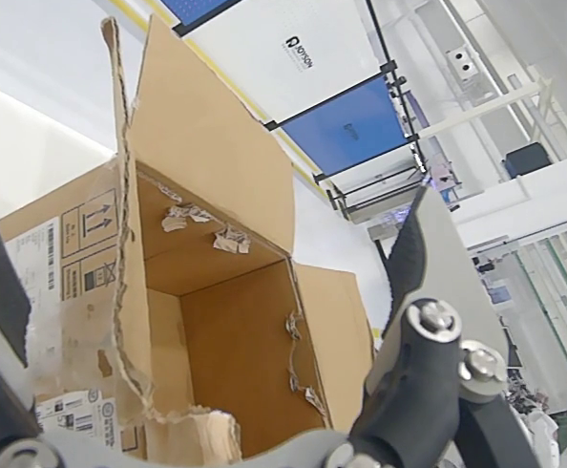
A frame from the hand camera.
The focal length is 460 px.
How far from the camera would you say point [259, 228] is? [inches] about 18.7 in
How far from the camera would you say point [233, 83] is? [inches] about 123.7 in
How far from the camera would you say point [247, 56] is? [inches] about 114.4 in
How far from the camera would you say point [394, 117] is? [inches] about 166.4 in
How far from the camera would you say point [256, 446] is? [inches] about 19.9 in
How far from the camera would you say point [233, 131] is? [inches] about 17.2 in
